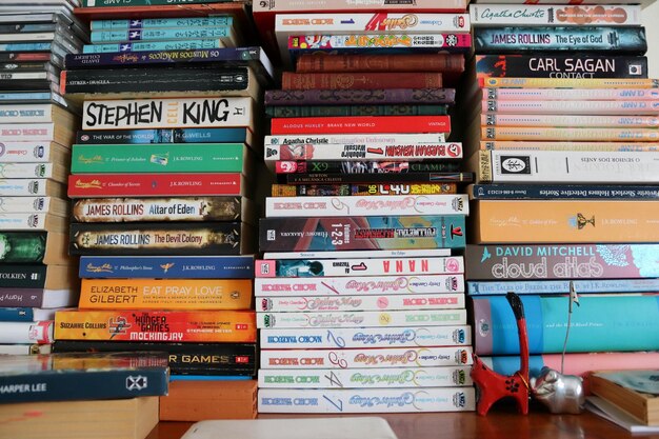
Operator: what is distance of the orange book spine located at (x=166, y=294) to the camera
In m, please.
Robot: 0.706 m
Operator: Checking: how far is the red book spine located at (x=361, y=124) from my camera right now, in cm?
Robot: 70.3 cm
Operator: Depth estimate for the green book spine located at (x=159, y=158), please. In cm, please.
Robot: 72.0 cm
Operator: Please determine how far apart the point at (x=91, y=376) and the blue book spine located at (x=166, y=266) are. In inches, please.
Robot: 6.1 in
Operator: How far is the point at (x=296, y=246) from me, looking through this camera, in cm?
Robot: 68.1 cm
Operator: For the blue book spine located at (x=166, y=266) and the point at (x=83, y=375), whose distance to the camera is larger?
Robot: the blue book spine located at (x=166, y=266)
